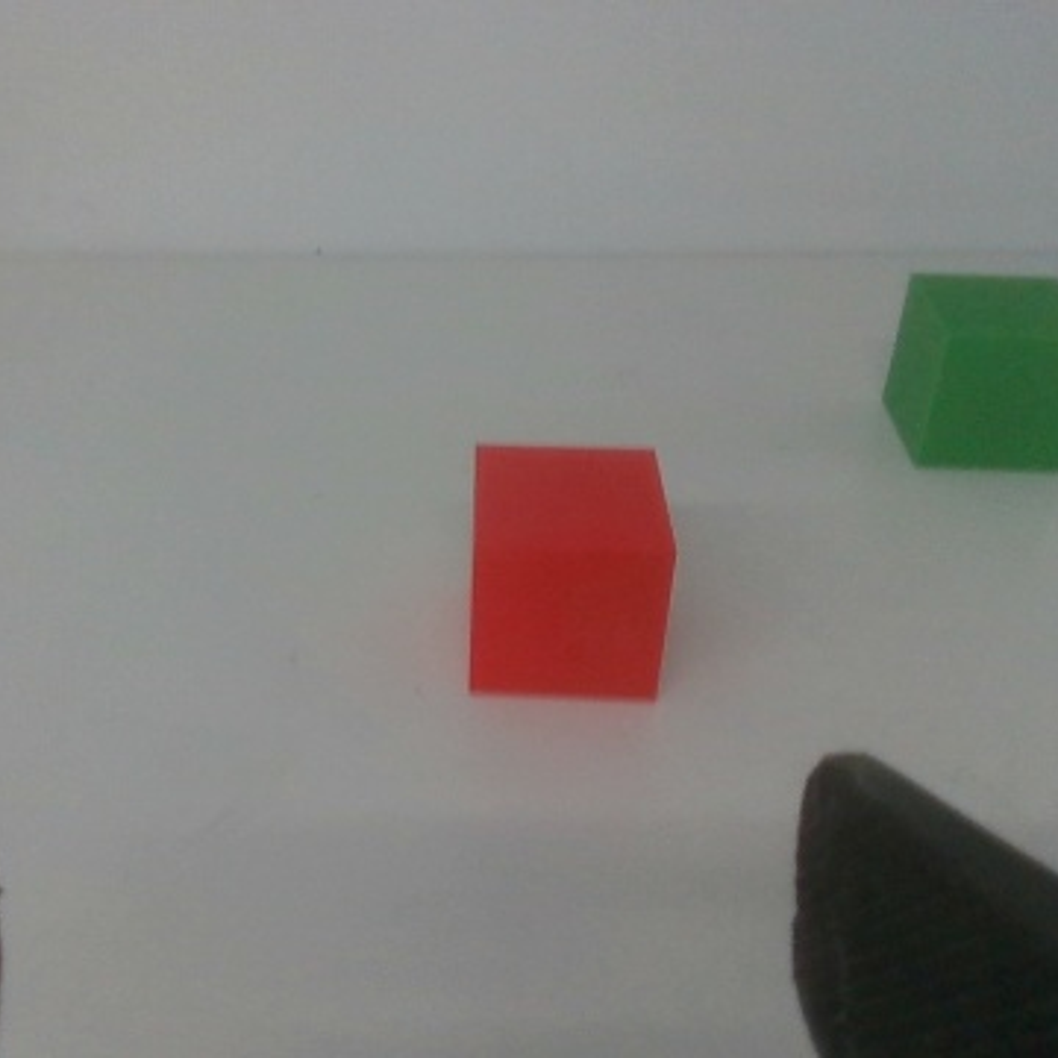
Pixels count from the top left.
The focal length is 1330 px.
1. How wide does the red cube at pixel [571, 574] measure? Give it in cm.
5
2. how far is it the green cube at pixel [997, 374] to the red cube at pixel [571, 574]
Give it in cm.
20
